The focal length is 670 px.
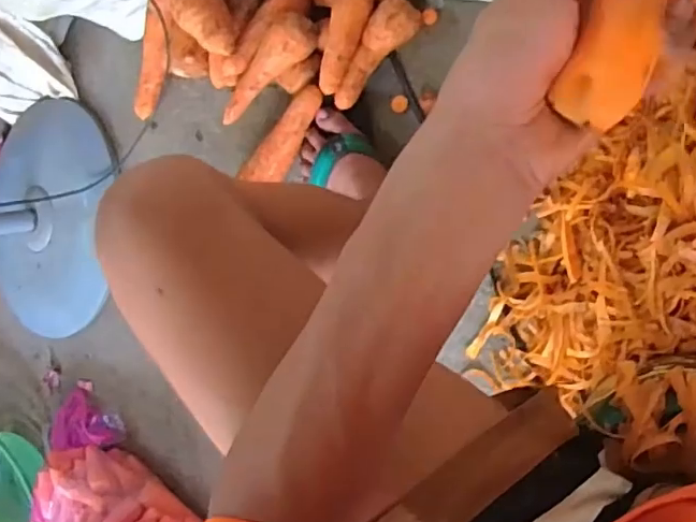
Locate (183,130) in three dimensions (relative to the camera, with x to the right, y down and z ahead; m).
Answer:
(-0.263, -0.200, 1.000)

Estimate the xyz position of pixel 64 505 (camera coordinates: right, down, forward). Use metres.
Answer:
(-0.519, 0.389, 1.024)

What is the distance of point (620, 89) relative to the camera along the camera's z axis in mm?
247

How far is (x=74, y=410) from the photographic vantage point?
1.15 metres

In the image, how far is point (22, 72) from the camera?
103.3 cm

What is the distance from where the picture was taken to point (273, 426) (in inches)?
12.20

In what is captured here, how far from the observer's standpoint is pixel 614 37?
0.808 feet

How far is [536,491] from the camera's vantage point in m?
0.40

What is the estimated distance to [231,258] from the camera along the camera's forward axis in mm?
363

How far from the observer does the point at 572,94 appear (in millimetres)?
253

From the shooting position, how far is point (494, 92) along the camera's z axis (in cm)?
25.9
